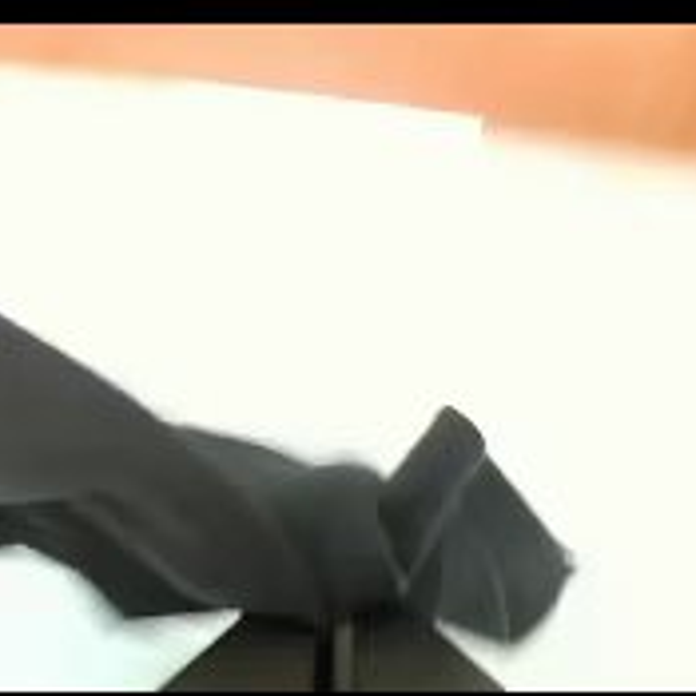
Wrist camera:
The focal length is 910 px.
### Which is farther out, the surface at (21,260) or the surface at (626,475)?
The more distant is the surface at (21,260).

### Can you measure the surface at (264,256) to the surface at (674,200), in centimetres?
Roughly 29.5 centimeters.

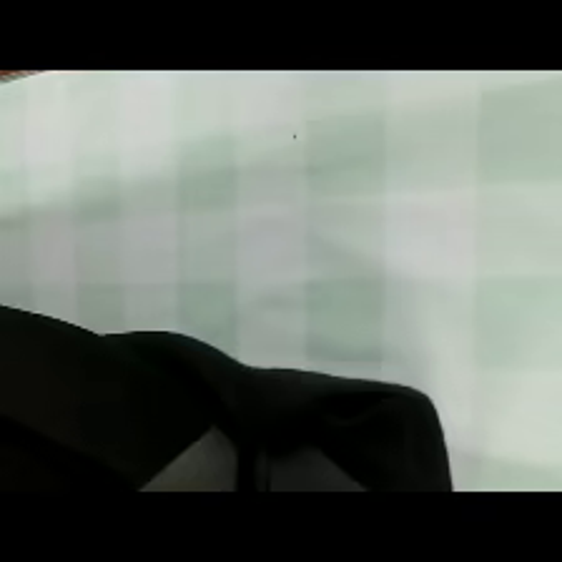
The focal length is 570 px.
### Which is farther out, the surface at (282,457) or the surface at (560,194)?
The more distant is the surface at (560,194).

### Can you measure the surface at (560,194) to the surface at (164,181), in centimetres?
Roughly 19.8 centimeters.

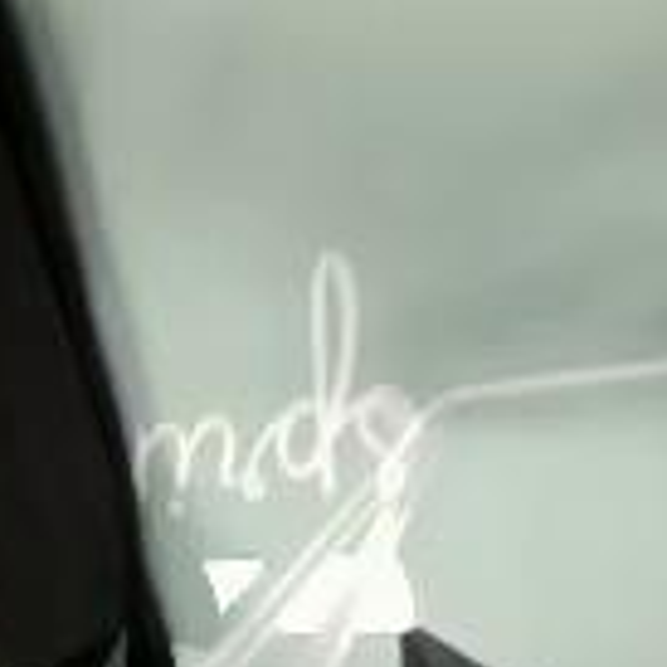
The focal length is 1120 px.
### Which is farther out, the surface at (533,206) or the surface at (455,552)?
The more distant is the surface at (455,552).

### Can you measure the surface at (484,182) to the surface at (36,7), in centimetres?
Roughly 8.4 centimeters.

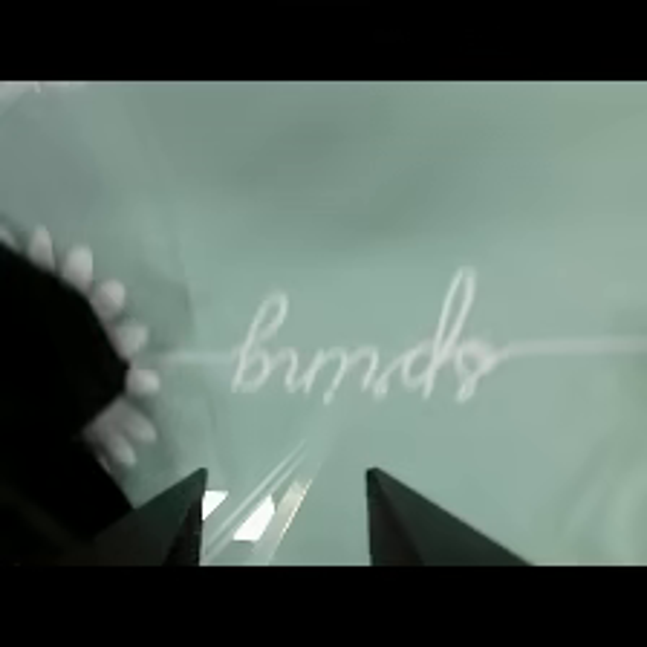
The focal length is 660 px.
### Which is farther out, the surface at (498,261) or the surface at (41,229)?
The more distant is the surface at (41,229).

### Can you measure the surface at (160,180) to the surface at (547,174), in centimetres?
Roughly 13.4 centimeters.

